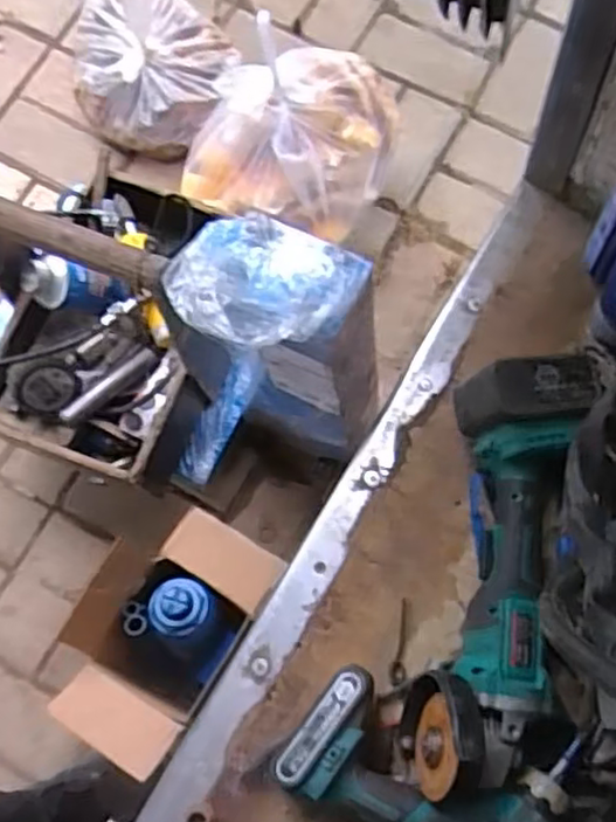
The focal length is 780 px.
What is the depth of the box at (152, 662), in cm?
80.3
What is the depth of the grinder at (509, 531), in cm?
63.3
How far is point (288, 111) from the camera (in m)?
0.97
